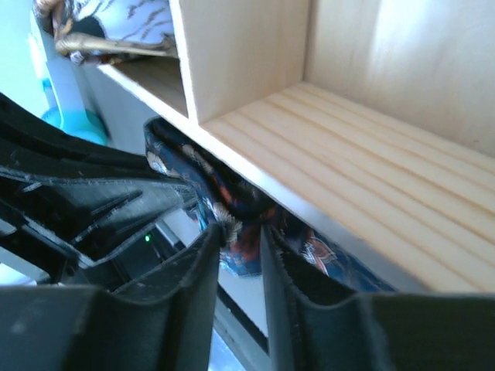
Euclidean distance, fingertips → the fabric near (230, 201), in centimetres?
That's about 1.8 centimetres.
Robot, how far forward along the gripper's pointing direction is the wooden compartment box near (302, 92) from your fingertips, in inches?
Estimated 0.4 inches.
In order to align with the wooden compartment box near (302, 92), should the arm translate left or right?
The wooden compartment box near (302, 92)? right.
